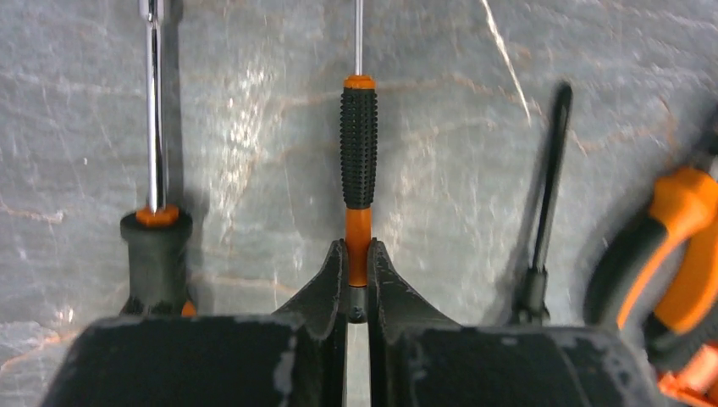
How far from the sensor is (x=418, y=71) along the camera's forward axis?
13.9cm

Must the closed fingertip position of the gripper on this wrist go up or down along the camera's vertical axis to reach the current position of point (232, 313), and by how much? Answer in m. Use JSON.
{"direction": "down", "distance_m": 0.035}

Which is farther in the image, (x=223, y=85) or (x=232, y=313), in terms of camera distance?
(x=232, y=313)

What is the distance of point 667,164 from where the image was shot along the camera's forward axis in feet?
0.531

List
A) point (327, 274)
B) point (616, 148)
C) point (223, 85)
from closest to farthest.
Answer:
1. point (327, 274)
2. point (223, 85)
3. point (616, 148)

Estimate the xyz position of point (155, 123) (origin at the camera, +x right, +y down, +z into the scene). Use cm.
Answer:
(-7.6, -3.0, 13.2)

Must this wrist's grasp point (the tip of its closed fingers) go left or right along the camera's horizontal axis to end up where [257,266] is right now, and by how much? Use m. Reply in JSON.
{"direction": "left", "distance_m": 0.047}

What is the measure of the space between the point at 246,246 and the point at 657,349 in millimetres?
220

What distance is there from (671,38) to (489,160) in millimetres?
82

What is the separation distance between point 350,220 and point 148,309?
8.7cm

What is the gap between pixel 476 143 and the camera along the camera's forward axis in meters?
0.152

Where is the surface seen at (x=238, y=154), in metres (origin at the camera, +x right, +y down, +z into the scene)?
(-0.050, -0.020, 0.146)

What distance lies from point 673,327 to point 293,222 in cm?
19.6

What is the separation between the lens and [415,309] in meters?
0.081

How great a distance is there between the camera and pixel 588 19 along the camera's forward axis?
136 millimetres

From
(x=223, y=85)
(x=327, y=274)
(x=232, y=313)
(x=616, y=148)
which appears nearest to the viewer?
(x=327, y=274)

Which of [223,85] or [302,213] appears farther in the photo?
[302,213]

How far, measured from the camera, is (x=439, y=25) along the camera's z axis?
0.436 feet

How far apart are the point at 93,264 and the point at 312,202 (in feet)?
0.331

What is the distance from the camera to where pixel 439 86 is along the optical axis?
14.1 cm

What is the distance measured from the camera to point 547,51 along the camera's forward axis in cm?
13.9

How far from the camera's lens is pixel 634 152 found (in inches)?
6.24

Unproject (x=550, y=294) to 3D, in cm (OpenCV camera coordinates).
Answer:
(9.5, 4.6, 18.7)

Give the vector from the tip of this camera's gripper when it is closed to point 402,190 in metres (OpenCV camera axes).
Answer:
(0.018, -0.025, 0.008)

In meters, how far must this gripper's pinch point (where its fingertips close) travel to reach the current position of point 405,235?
0.026

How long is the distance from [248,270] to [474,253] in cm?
10.5
